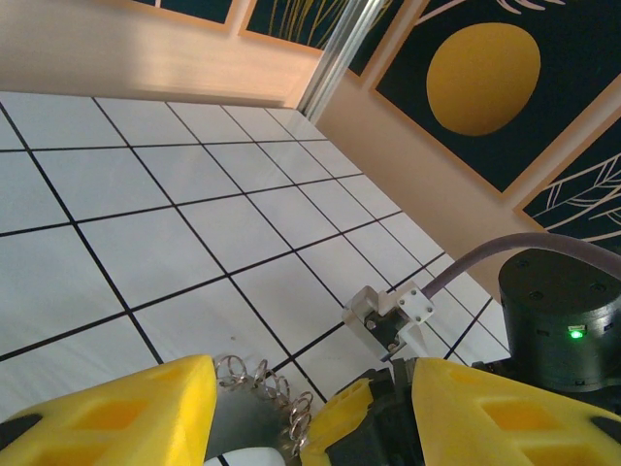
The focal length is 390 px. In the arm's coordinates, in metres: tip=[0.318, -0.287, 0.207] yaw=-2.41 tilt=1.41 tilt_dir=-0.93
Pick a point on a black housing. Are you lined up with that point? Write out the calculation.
Black housing: at (558, 311)
Going straight down, the gripper lands: below the picture
Gap right in the picture: about 0.136 m
Gap up in the picture: about 0.073 m
Picture right, in the arm's axes = (cos(yaw), sin(yaw)) = (cos(-2.41), sin(-2.41)) = (-0.744, -0.668)
Picture up, in the arm's axes = (-sin(yaw), cos(yaw)) = (0.668, -0.744)
Move = gap right * picture right + gap up * picture up = 0.136 * (-0.744, -0.668) + 0.073 * (0.668, -0.744) = (-0.052, -0.145) m
Target = tip + move = (0.318, -0.287) + (-0.052, -0.145) = (0.266, -0.432) m
Distance to move = sqrt((-0.052)^2 + (-0.145)^2) = 0.154 m
Lined up (within 0.02 m)? 0.154 >= 0.02, so no
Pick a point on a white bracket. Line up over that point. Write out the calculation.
White bracket: at (386, 308)
Going straight down, the gripper lands: below the picture
Gap right in the picture: about 0.083 m
Gap up in the picture: about 0.106 m
Picture right, in the arm's axes = (cos(yaw), sin(yaw)) = (cos(-2.41), sin(-2.41)) = (-0.744, -0.668)
Picture up, in the arm's axes = (-sin(yaw), cos(yaw)) = (0.668, -0.744)
Move = gap right * picture right + gap up * picture up = 0.083 * (-0.744, -0.668) + 0.106 * (0.668, -0.744) = (0.009, -0.134) m
Target = tip + move = (0.318, -0.287) + (0.009, -0.134) = (0.327, -0.421) m
Distance to move = sqrt(0.009^2 + (-0.134)^2) = 0.134 m
Lined up before the move (within 0.02 m)? 0.134 >= 0.02, so no
